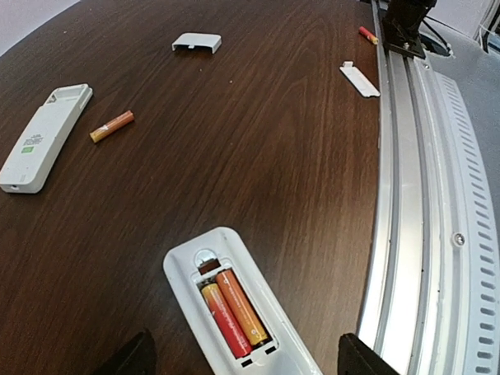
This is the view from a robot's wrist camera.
With the battery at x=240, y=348 as reference, select right or left: where is the white remote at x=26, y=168 in the image?
[a] left
[b] right
a
Using the white remote as the anchor, which vertical direction in the image is the battery? Select up or down.
[a] down
[b] up
a
If the battery were pushed to the white remote, would it move closer to the viewer or farther from the viewer?
[a] closer
[b] farther
b
